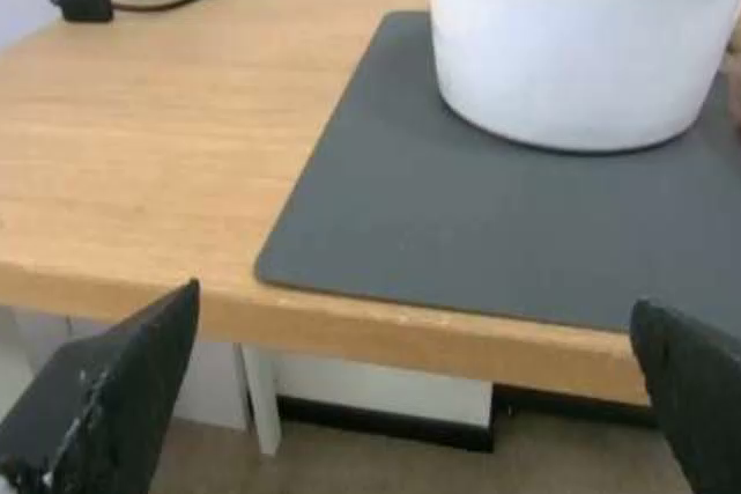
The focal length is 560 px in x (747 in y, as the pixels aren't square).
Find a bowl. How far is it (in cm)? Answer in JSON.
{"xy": [591, 37], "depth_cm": 31.2}
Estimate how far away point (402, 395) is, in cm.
123.1
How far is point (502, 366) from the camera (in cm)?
26.5
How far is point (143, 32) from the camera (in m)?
0.56
